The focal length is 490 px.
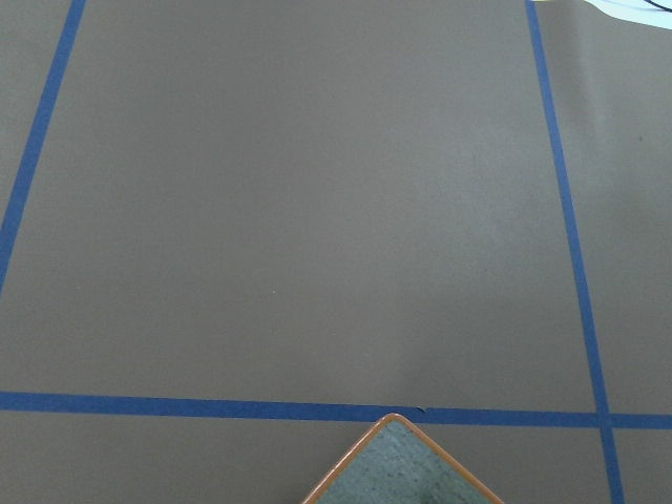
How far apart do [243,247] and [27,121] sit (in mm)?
169

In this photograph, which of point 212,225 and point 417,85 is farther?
point 417,85

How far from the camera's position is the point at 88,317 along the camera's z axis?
0.293 metres

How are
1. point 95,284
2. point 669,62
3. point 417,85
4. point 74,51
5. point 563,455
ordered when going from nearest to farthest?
point 95,284
point 563,455
point 74,51
point 417,85
point 669,62

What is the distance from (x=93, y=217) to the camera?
1.031 feet

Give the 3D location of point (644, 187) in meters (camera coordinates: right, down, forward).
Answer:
(0.267, -0.058, 0.421)

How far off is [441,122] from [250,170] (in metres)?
0.164

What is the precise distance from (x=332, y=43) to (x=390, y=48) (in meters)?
0.051

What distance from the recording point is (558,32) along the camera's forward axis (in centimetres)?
46.9

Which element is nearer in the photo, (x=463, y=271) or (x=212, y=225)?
(x=212, y=225)

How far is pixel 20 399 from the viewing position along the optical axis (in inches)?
10.63

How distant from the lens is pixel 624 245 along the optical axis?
395 mm

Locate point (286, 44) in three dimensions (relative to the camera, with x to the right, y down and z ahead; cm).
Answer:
(-4.1, -17.0, 39.6)

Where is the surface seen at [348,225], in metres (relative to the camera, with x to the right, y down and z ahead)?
(0.009, -0.021, 0.350)

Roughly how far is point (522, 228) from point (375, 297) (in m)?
0.136

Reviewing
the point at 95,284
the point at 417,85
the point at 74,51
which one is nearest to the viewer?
the point at 95,284

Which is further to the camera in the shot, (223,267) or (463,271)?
(463,271)

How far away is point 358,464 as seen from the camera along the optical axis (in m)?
0.240

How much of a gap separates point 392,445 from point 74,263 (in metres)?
0.219

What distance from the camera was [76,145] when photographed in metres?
0.329

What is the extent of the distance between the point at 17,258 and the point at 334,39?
0.947 feet

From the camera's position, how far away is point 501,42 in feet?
1.471

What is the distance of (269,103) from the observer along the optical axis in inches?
14.67
